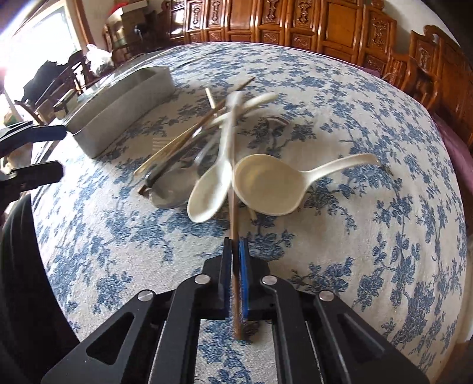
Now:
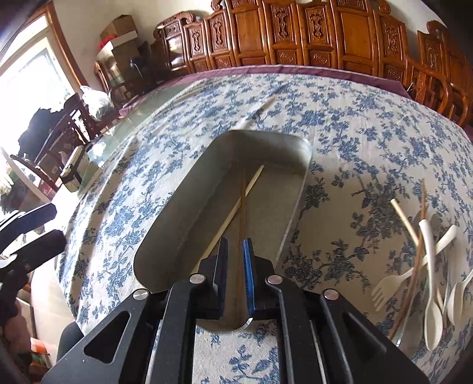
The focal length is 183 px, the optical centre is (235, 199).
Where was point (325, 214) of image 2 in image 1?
[168, 106]
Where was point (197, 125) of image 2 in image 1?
hidden
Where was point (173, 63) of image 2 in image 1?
[173, 33]
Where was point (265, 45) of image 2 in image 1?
[252, 25]
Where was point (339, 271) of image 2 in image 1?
[151, 130]
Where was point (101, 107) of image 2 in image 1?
[102, 64]
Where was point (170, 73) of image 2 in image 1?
[168, 41]
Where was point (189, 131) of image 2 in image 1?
hidden
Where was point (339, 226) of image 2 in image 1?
[170, 110]
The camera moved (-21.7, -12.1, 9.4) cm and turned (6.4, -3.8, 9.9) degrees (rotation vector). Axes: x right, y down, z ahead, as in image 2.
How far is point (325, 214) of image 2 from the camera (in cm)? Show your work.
In image 1: (168, 106)
Lens distortion: too large to triangulate
Estimated depth ≈ 18.6 cm
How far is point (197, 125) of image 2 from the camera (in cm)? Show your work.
In image 1: hidden, so can't triangulate
Estimated depth ≈ 37.1 cm
